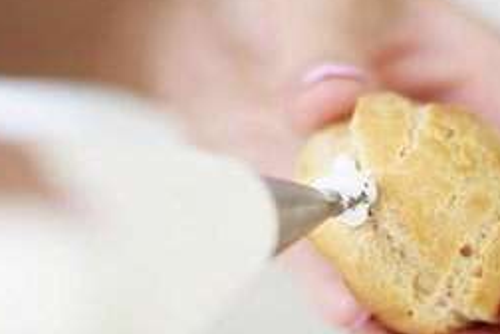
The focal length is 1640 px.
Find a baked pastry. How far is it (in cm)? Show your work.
Position in the image: (427, 213)
Opposite edges: (379, 94), (467, 325)
Size in the image = √((467 − 379)² + (325 − 94)²) = 247 px
True size ≈ 5.6 cm
Depth = focal length × true size ÷ size in the image = 1640 × 5.6 ÷ 247 = 37.2 cm
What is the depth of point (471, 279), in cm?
37.3
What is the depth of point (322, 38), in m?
0.410
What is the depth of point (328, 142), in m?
0.380
